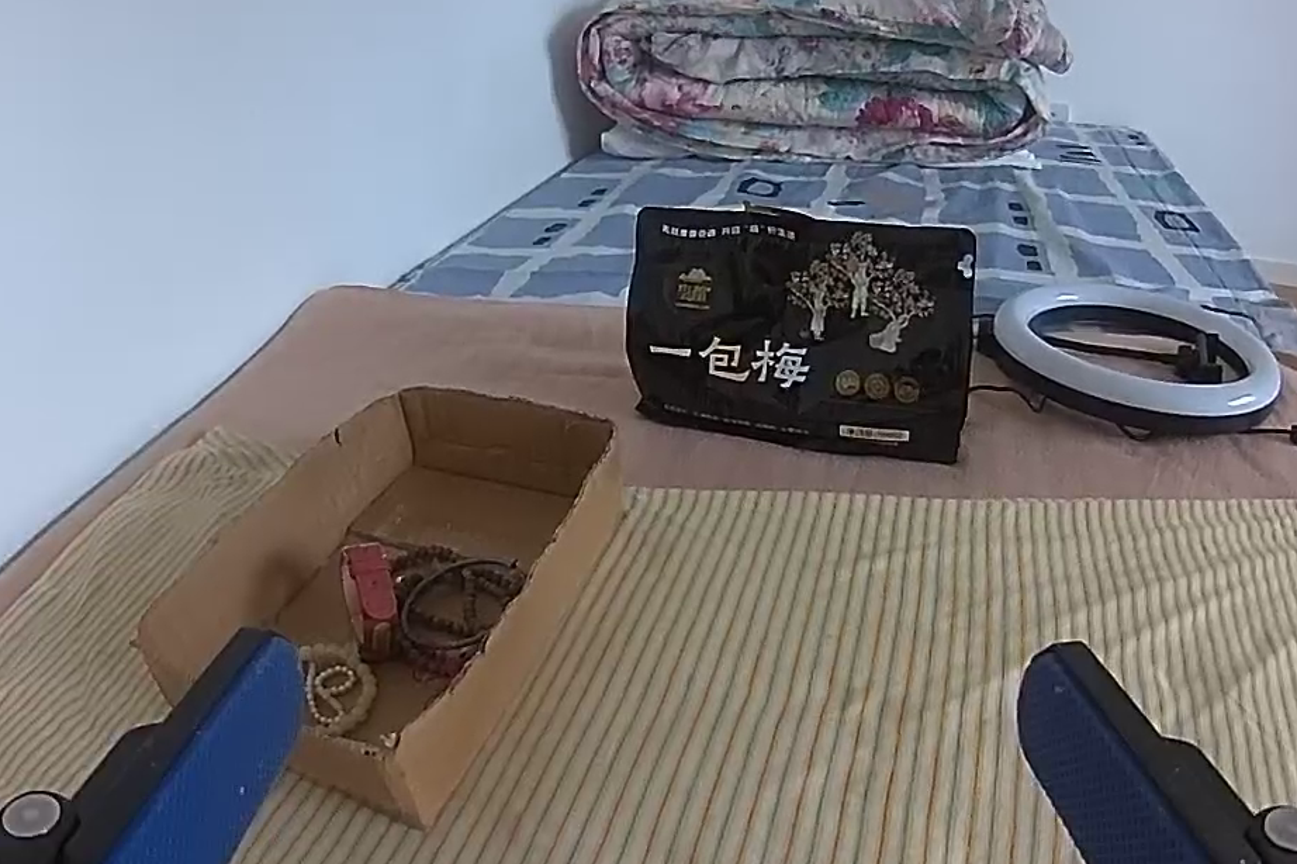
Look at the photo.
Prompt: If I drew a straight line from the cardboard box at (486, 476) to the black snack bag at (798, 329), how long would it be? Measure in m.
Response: 0.23 m.

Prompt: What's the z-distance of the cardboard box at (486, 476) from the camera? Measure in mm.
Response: 556 mm.

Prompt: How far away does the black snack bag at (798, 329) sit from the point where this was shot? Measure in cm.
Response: 57 cm.

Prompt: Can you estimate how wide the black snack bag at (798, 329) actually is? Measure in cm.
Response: 15 cm.

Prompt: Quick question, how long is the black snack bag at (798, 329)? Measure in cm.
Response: 23 cm.

